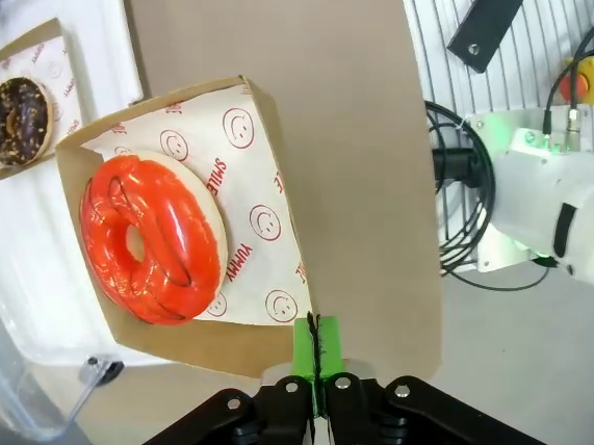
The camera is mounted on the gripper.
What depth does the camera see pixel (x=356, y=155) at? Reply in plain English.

Roughly 13.7 in from the viewpoint.

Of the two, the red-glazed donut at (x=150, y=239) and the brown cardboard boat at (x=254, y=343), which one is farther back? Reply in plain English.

Looks like the brown cardboard boat.

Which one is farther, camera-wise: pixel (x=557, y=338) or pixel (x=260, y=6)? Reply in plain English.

It's pixel (x=557, y=338).

